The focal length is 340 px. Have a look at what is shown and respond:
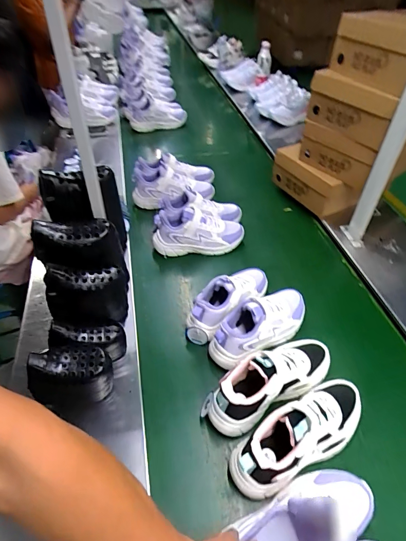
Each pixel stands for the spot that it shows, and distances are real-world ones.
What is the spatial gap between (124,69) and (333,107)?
5.812 feet

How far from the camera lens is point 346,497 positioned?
487mm

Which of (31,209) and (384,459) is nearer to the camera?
(384,459)

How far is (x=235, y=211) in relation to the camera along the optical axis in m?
0.992

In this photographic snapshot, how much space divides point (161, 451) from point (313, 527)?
0.249m

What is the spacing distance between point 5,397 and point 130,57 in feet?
7.838

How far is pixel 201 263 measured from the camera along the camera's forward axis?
3.034 feet

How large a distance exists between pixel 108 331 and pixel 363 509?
1.574 ft

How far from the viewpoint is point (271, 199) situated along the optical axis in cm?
110.2

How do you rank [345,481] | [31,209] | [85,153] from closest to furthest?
[345,481]
[85,153]
[31,209]

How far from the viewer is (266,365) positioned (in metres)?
0.566

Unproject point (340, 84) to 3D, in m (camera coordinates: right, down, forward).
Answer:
(0.334, -0.451, 0.826)

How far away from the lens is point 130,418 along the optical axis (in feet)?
2.137

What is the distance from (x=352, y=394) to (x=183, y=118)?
1.343 meters

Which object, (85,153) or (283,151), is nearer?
(85,153)

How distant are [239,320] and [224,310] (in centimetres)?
3.7

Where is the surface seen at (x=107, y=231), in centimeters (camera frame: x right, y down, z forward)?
(-18.1, -7.4, 64.6)

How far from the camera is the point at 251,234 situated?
1.004 m

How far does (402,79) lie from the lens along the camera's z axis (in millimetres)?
749

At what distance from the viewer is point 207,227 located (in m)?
0.889

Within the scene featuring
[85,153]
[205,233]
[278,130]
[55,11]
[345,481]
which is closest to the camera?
[55,11]

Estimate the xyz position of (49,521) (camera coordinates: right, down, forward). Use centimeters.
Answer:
(-11.6, 19.0, 25.9)

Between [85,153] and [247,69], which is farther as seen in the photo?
[247,69]
